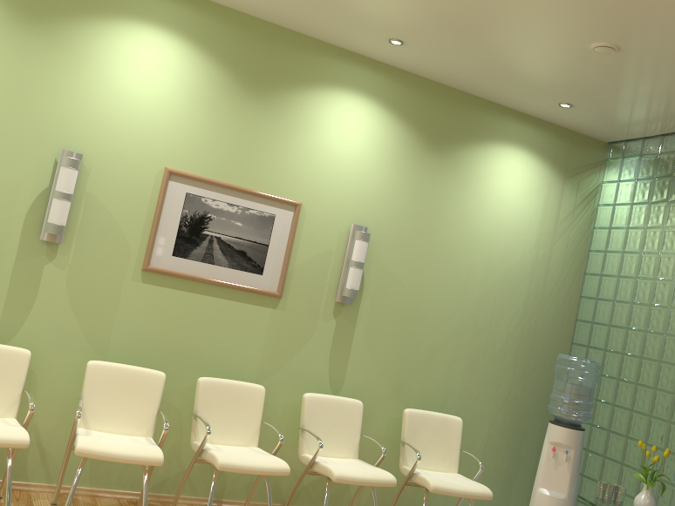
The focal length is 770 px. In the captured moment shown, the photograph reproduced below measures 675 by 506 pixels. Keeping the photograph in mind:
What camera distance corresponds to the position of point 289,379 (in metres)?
5.52

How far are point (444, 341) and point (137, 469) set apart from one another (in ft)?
8.08

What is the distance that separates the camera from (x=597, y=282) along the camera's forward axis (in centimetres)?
644

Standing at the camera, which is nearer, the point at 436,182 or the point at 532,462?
the point at 436,182

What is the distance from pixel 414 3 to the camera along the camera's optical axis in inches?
178

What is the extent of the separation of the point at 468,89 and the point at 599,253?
1809 mm

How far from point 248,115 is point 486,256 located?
2.22 meters

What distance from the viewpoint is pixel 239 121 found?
529 cm

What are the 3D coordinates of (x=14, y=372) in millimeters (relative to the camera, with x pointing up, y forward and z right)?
(-709, 4580, -1919)

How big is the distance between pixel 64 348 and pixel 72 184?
3.42 ft

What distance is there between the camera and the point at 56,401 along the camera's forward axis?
4858 mm

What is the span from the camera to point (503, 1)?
4242mm

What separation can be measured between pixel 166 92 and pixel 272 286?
151 centimetres

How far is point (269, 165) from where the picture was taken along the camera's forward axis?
5397mm

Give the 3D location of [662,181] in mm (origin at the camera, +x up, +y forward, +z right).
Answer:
(555, 6023, 2517)

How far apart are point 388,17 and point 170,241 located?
2.02 metres

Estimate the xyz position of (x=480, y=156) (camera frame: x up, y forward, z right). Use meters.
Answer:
(0.77, 6.13, 1.13)

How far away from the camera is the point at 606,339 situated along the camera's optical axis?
621 cm

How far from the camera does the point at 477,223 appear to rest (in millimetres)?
6142

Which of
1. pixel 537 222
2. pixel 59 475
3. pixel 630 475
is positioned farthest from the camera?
pixel 537 222

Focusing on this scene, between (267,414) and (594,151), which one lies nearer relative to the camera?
(267,414)

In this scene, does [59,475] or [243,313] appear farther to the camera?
[243,313]

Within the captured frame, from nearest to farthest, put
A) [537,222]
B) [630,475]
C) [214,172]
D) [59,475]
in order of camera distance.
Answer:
[59,475] → [214,172] → [630,475] → [537,222]
